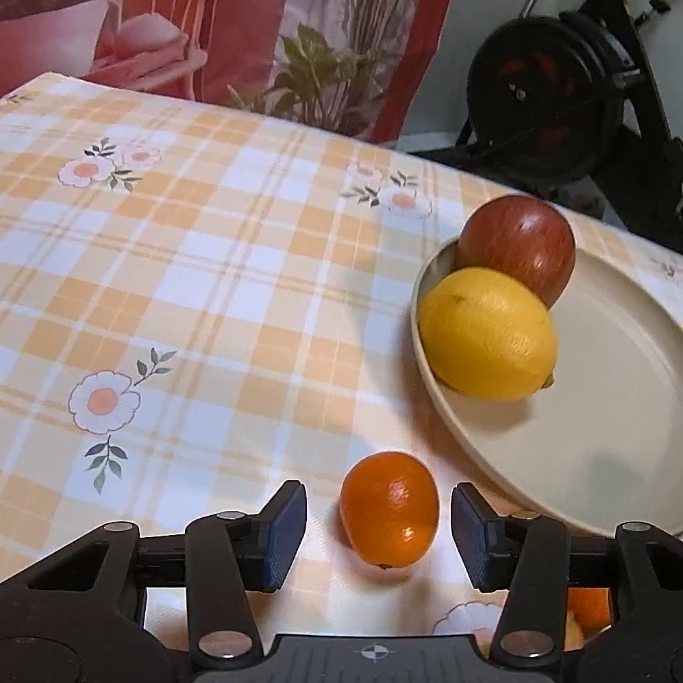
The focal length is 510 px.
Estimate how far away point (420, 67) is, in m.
0.832
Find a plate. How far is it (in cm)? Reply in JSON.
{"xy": [627, 438], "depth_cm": 24.8}
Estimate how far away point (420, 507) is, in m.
0.167
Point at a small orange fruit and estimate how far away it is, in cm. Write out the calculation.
Position in the image: (388, 494)
Edges: (389, 451), (389, 568)
Apparent span = 568 - 451 = 117 px
True span ≈ 4.0 cm
Depth = focal length * true span / apparent span = 510 * 4.0 / 117 = 17.4 cm
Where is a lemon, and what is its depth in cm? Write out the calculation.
Position in the image: (487, 333)
Edges: (465, 268), (509, 400)
Apparent span = sqrt((509 - 465)^2 + (400 - 268)^2) = 139 px
True span ≈ 5.8 cm
Depth = focal length * true span / apparent span = 510 * 5.8 / 139 = 21.3 cm
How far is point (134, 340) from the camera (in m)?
0.210
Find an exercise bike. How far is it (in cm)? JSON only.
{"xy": [551, 85], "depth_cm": 107.6}
